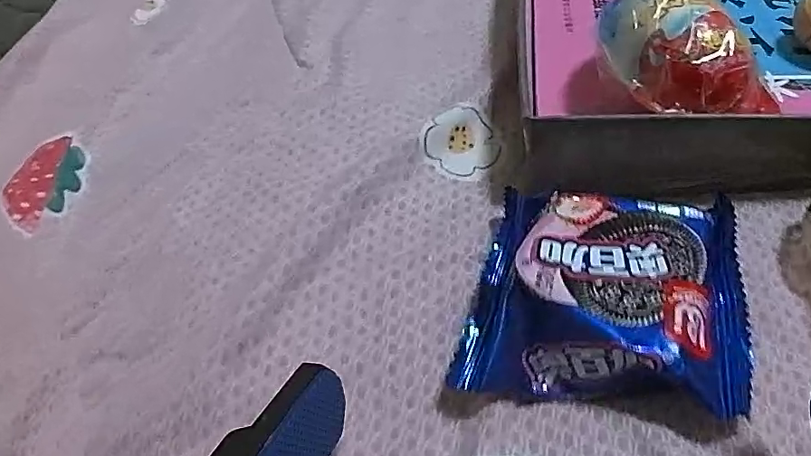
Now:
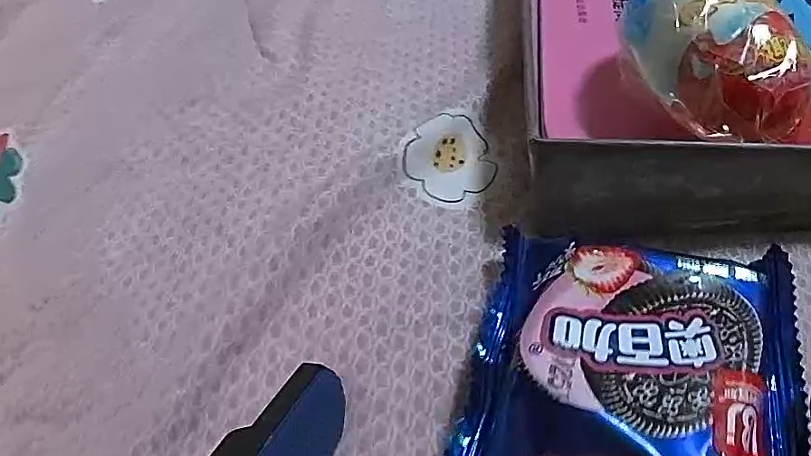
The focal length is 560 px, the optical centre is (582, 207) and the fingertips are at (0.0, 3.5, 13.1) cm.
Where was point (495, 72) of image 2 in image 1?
[497, 74]
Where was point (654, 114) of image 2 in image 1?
[623, 98]
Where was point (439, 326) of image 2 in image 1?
[455, 264]
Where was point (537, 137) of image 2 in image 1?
[530, 117]
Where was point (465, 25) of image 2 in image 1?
[471, 37]
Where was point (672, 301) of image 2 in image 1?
[633, 231]
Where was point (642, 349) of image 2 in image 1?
[609, 264]
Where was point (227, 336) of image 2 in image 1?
[287, 273]
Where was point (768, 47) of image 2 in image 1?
[709, 39]
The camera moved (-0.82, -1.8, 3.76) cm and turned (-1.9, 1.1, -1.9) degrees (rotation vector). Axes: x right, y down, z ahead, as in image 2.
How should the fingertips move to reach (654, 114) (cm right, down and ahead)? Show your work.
In image 1: (623, 98)
Lens distortion: small
Corrected for the turn = (623, 98) rotated by (1.9, -1.1, 1.9) degrees = (616, 80)
Disparity in x = 616 - 654 = -38 px
Pixels from centre = 616 - 582 = 34 px
Depth = (focal length * move right - pixels from centre * move ahead) / disparity = (560 * (-0.82) - 34 * 3.76) / (-38) = (-459.2 - 127.84) / (-38) = -587.04 / (-38) = 15.4 cm
Right of the camera = (x - centre x) * depth / focal length = (654 - 582) * 15.4 / 560 = 2.0 cm
Down from the camera = (y - centre y) * depth / focal length = (114 - 207) * 15.4 / 560 = -2.6 cm
Offset = (right, down, depth) - fingertips = (2.0, -2.6, 15.4) - (0.0, 3.5, 13.1) = (2.0, -6.1, 2.3) cm
Between the fingers? no
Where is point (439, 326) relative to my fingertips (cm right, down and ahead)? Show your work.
In image 1: (455, 264)
Lens distortion: small
Corrected for the turn = (455, 264) rotated by (1.9, -1.1, 1.9) degrees = (442, 241)
Disparity in y = 241 - 326 = -85 px
Pixels from centre = 241 - 207 = 34 px
Depth = (focal length * move down - pixels from centre * move ahead) / disparity = (560 * (-1.8) - 34 * 3.76) / (-85) = (-1008 - 127.84) / (-85) = -1135.84 / (-85) = 13.4 cm
Right of the camera ~ -3.6 cm
Down from the camera ~ 3.0 cm
Offset = (right, down, depth) - fingertips = (-3.6, 3.0, 13.4) - (0.0, 3.5, 13.1) = (-3.6, -0.5, 0.3) cm
Between the fingers? maybe
